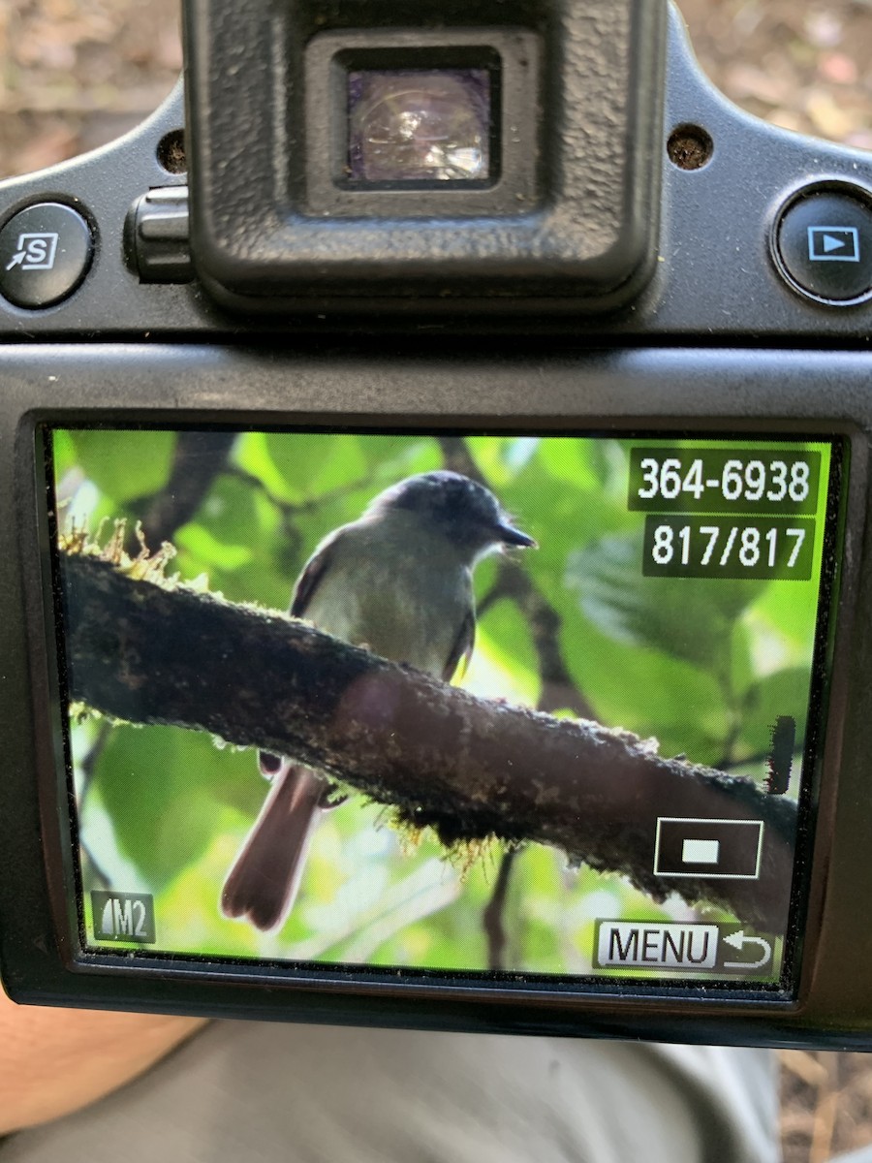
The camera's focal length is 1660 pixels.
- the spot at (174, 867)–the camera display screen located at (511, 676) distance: 3 cm
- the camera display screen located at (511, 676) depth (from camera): 13 cm
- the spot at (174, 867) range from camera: 14 cm
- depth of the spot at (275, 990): 14 cm
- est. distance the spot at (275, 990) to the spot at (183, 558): 4 cm
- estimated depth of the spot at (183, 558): 13 cm
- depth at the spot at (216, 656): 13 cm
